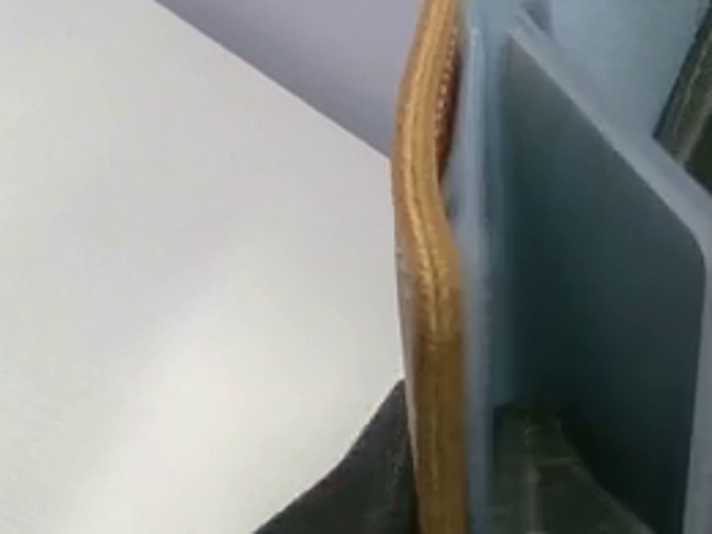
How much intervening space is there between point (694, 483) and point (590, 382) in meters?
0.017

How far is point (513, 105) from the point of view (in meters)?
0.120

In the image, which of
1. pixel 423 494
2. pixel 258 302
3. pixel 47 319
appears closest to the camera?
pixel 423 494

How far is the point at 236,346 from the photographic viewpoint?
0.583 meters

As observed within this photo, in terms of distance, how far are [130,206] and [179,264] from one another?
4.5 cm

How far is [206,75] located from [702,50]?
0.609 m

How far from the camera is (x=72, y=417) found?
0.498 meters

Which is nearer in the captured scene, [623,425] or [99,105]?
[623,425]

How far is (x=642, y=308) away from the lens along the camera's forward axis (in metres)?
0.109

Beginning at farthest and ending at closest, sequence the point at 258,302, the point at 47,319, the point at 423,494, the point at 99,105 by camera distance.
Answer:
the point at 99,105
the point at 258,302
the point at 47,319
the point at 423,494

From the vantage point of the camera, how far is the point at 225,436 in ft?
1.754

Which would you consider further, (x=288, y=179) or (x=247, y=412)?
(x=288, y=179)

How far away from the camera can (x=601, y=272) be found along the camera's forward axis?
0.113m

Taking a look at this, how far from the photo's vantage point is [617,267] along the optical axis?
0.110 metres

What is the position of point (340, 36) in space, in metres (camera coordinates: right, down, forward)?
(-0.009, -0.168, 0.797)

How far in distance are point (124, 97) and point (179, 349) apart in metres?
0.201

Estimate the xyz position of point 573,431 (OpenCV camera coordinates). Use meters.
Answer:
(0.026, 0.020, 0.125)

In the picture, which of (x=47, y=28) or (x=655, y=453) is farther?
(x=47, y=28)

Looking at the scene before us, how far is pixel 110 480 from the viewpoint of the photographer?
486mm

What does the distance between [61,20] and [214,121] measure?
11.2 centimetres

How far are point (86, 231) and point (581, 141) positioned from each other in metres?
0.504

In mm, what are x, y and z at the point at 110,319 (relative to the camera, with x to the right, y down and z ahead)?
(-118, 26, 554)

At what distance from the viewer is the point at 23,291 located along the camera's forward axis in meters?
0.538
